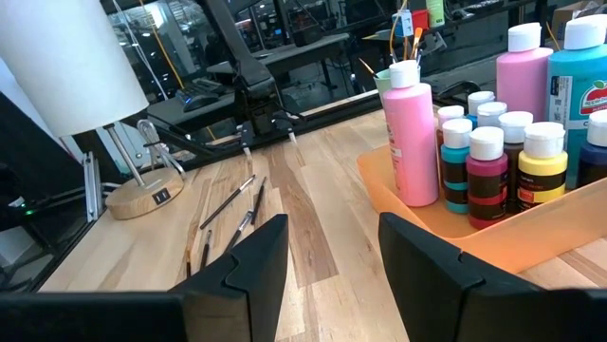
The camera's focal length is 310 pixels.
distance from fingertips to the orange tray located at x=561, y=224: 22.7 cm
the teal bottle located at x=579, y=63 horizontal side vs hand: right
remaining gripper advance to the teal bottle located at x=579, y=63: 18.8 cm
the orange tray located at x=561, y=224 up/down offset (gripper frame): 6.7 cm down
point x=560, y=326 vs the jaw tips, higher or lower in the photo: lower
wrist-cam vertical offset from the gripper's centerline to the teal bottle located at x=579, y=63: 5.1 cm up
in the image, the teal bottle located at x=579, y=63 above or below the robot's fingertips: above
